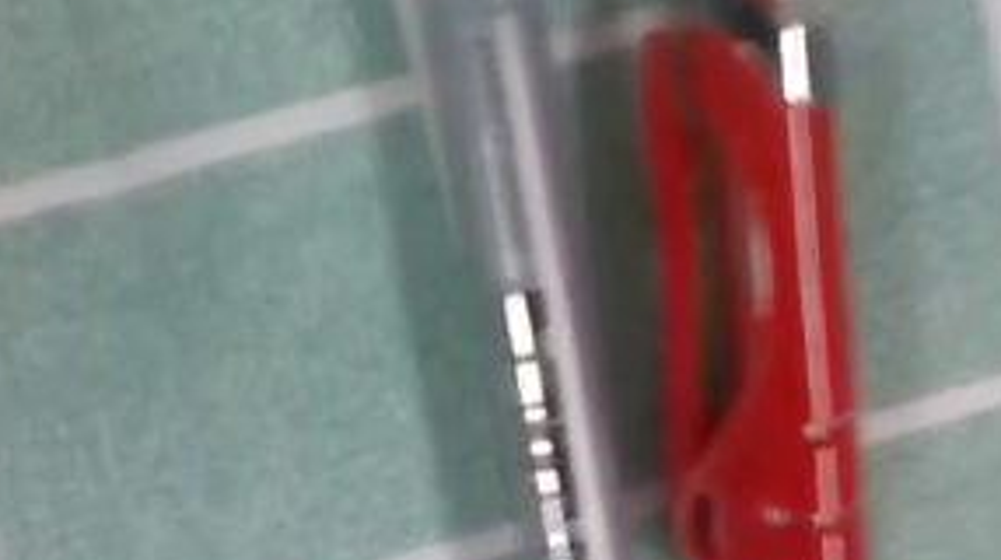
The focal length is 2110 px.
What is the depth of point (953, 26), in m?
0.171
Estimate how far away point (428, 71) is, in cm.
16.5
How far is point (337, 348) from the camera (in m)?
0.169
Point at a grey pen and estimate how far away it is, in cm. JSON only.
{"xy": [488, 64], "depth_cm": 16.6}
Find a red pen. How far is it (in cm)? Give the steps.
Pixel: (743, 138)
Edges: (647, 75), (825, 63)
Apparent size = √((825 - 647)² + (75 - 63)²) = 178 px
Actual size ≈ 1.4 cm
Distance from the camera = focal length × actual size / apparent size = 2110 × 1.4 / 178 = 16.6 cm
